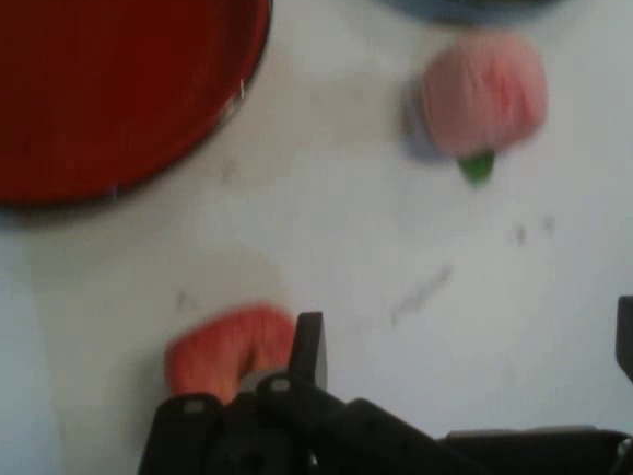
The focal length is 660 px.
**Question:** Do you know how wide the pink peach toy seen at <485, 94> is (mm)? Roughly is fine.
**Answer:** 75 millimeters

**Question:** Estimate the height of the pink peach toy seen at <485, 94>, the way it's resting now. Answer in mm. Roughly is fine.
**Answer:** 65 millimeters

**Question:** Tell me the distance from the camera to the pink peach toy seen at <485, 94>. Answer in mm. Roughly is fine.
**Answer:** 364 millimeters

